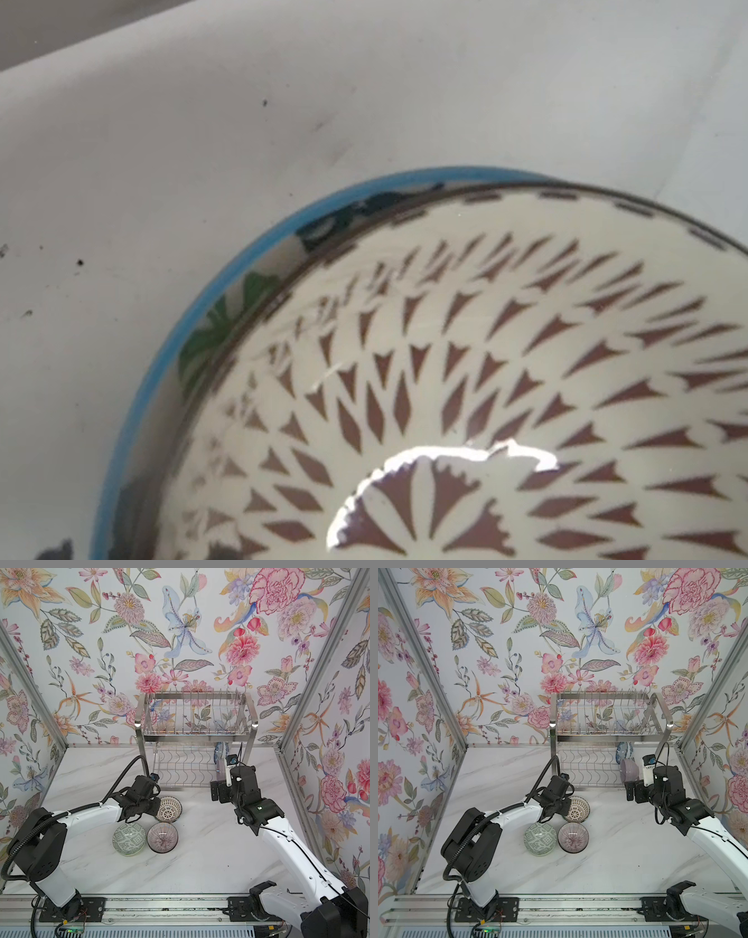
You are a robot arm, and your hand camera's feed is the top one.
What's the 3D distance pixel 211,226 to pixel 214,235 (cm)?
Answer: ~0.2 centimetres
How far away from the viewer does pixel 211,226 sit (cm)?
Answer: ~16.9 centimetres
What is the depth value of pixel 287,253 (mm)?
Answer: ~119 millimetres
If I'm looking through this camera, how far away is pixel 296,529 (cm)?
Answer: ~14.7 centimetres
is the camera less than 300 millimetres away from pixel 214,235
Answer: yes
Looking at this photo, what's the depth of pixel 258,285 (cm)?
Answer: ~11.7 centimetres
